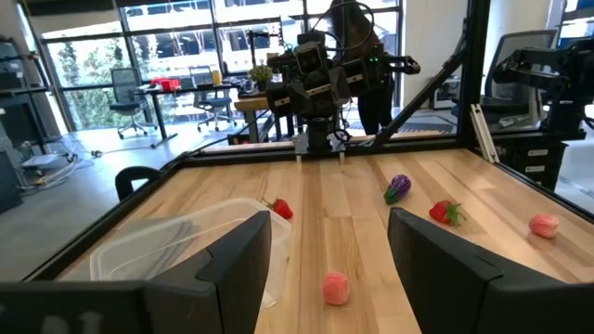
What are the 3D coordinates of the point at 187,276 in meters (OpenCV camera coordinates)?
(-0.023, 0.021, 0.061)

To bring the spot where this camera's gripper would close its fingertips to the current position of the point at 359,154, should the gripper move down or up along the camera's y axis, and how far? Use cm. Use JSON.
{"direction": "up", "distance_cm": 5.9}

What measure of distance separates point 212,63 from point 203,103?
0.554 meters

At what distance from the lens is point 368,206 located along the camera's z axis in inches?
19.91

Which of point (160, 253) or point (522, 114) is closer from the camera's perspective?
point (160, 253)

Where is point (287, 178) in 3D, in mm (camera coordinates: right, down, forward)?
(-27, 18, 654)

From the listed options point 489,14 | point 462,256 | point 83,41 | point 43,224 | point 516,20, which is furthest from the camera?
point 83,41

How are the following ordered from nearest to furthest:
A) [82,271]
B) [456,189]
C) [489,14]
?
[82,271], [456,189], [489,14]

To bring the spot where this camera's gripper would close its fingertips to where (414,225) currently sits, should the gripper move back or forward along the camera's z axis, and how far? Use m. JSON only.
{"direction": "back", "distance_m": 0.022}

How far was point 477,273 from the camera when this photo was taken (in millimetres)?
60

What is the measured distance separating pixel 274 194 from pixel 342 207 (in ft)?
0.469

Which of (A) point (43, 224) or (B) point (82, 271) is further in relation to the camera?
(A) point (43, 224)

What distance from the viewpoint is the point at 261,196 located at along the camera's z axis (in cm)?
57.8

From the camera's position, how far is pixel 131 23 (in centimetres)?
405.5

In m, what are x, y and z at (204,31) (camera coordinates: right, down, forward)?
(-1.274, -1.863, 3.999)

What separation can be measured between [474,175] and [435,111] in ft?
12.822

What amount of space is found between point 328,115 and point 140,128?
449.9 cm

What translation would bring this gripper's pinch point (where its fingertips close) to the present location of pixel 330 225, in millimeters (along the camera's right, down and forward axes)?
(37, 66, 349)

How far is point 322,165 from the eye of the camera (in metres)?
0.711

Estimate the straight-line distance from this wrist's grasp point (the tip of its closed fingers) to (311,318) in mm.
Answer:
229

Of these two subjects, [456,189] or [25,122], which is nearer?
[456,189]

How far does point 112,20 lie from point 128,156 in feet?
6.159

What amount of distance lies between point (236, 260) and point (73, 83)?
5.578 metres

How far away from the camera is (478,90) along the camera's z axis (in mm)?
689

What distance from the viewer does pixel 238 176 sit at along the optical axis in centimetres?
68.7

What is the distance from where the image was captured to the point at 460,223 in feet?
1.424

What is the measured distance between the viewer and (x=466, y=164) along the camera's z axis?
0.643 metres
